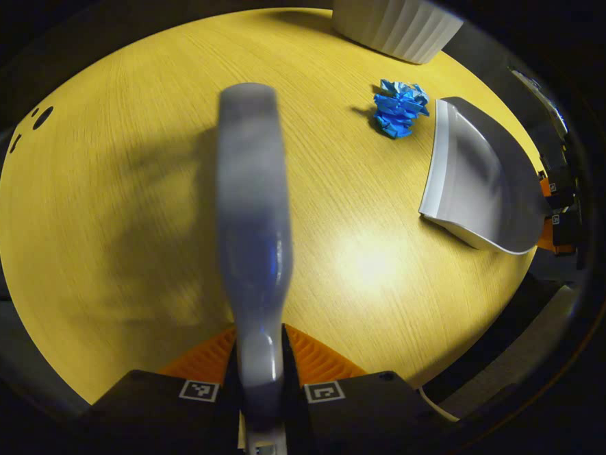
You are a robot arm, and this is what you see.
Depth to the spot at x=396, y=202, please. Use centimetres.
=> approximately 18 centimetres
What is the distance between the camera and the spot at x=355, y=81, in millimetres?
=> approximately 192 millimetres
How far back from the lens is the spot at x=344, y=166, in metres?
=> approximately 0.17 metres
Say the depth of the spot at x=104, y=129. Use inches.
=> approximately 5 inches
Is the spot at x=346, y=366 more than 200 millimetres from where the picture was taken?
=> no
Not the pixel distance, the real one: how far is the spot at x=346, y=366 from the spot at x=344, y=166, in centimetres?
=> approximately 16 centimetres
